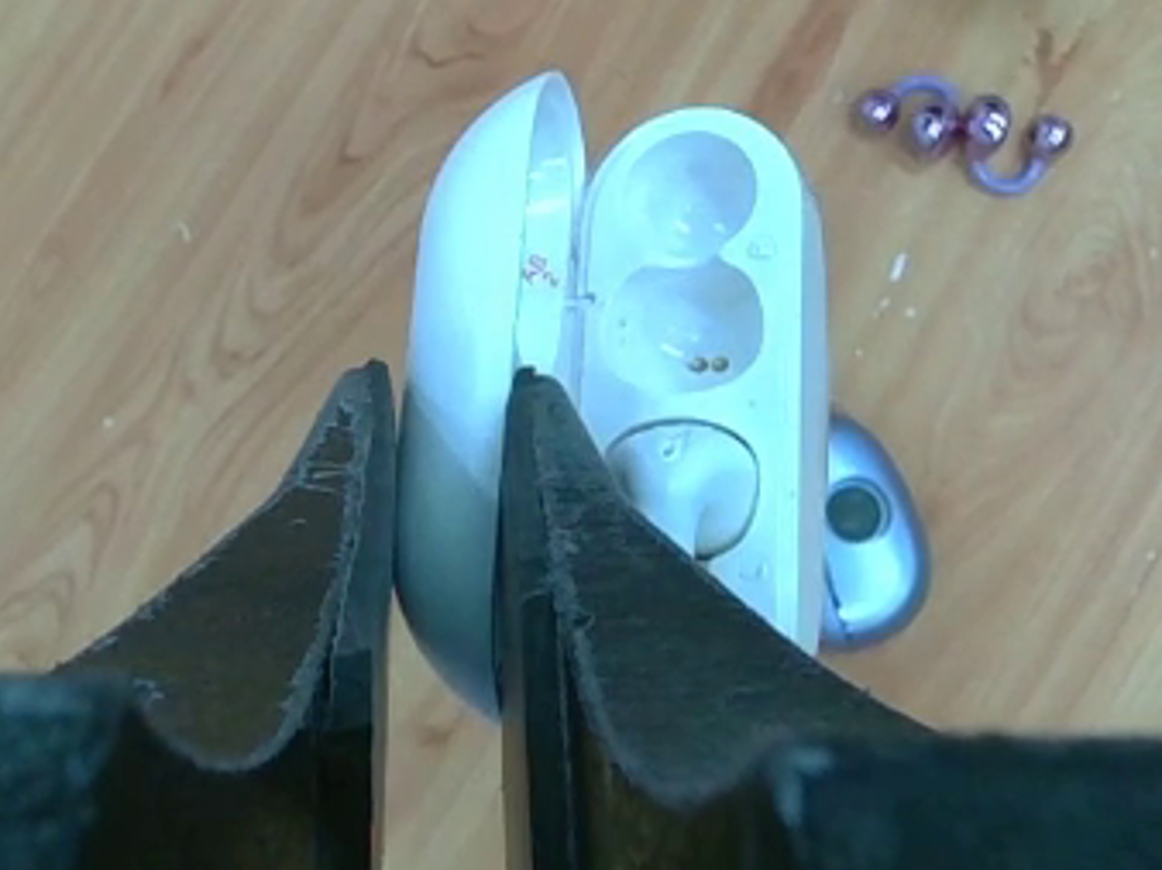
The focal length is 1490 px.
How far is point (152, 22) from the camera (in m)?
0.50
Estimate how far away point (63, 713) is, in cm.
3.6
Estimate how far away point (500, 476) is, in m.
0.13
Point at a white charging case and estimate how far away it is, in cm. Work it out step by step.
Location: (630, 283)
Edges: (406, 389), (825, 397)
Apparent size = sqrt((825 - 406)^2 + (397 - 389)^2) = 419 px
Physical size ≈ 4.2 cm
Distance = focal length * physical size / apparent size = 1490 * 4.2 / 419 = 14.9 cm
